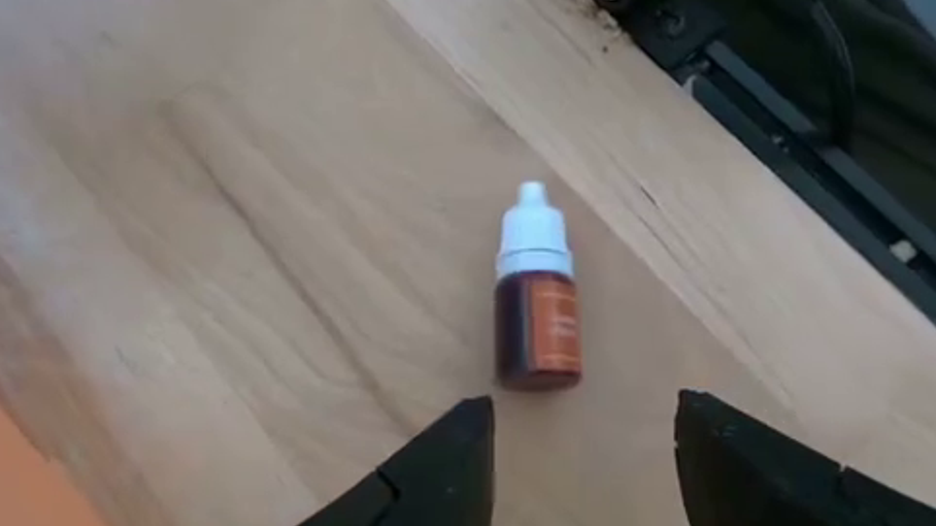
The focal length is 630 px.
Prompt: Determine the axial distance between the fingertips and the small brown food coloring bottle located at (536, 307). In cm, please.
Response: 3.0 centimeters

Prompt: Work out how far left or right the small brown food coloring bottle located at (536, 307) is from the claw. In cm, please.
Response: left: 0.7 centimeters

